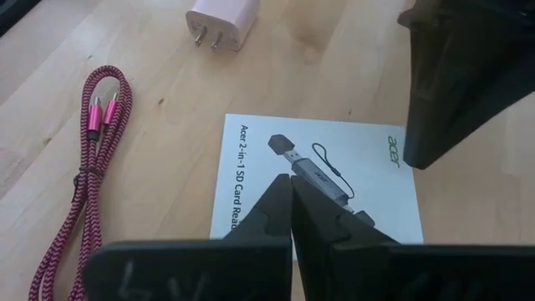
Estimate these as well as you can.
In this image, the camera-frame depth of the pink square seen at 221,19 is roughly 18 cm.
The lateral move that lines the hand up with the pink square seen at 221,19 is 4 cm to the left.
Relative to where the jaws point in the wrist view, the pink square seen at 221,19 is 7 cm up.
